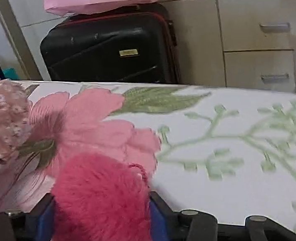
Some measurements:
Judging from the image, how far is the spot at pixel column 276, row 44 from the floral bedsheet @ column 271, row 141?
A. 281.6 cm B. 152.1 cm C. 44.4 cm D. 82.2 cm

D. 82.2 cm

depth check: the spot at pixel column 209, row 194 vs the spot at pixel column 38, row 142, which is farther
A. the spot at pixel column 209, row 194 B. the spot at pixel column 38, row 142

B. the spot at pixel column 38, row 142

Nearer to camera: the floral bedsheet @ column 271, row 141, or the spot at pixel column 84, row 4?
A. the floral bedsheet @ column 271, row 141 B. the spot at pixel column 84, row 4

A. the floral bedsheet @ column 271, row 141

distance the spot at pixel column 38, row 142 and the spot at pixel column 84, row 4
A. 31.9 cm B. 62.6 cm

B. 62.6 cm

Give me the depth of the spot at pixel column 89, row 169.
A. 13.9 cm B. 28.5 cm C. 58.5 cm

A. 13.9 cm

Is the spot at pixel column 276, row 44 more in the foreground than the spot at pixel column 11, row 76?
A. Yes B. No

A. Yes

